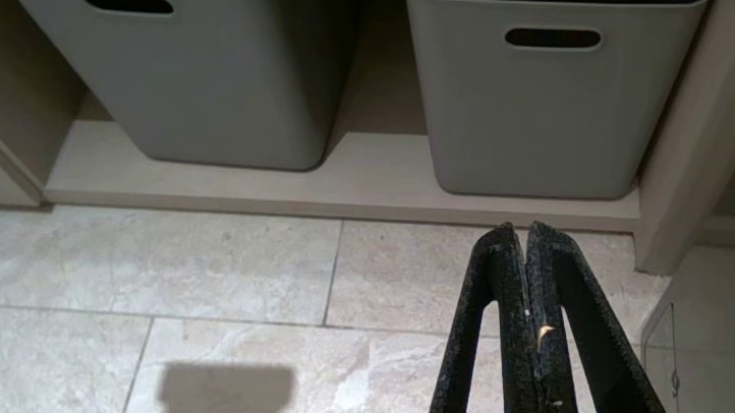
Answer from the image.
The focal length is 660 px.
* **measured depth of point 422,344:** 71 cm
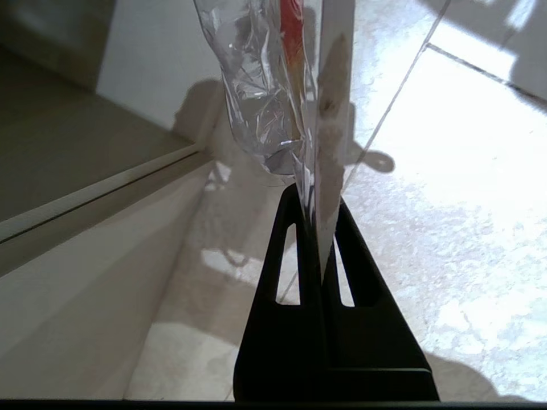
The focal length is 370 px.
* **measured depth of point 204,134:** 35 cm
